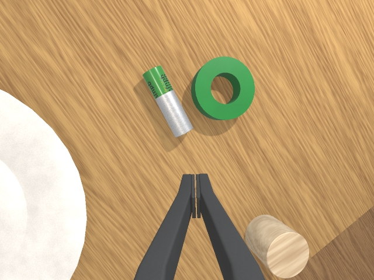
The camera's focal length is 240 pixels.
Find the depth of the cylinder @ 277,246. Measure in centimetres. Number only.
23.0
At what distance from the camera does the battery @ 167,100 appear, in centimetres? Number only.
22.8
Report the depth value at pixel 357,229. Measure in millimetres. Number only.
1294
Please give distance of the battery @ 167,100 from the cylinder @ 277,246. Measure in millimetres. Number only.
177
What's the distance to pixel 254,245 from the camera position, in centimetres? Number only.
25.3
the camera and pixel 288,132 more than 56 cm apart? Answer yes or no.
no
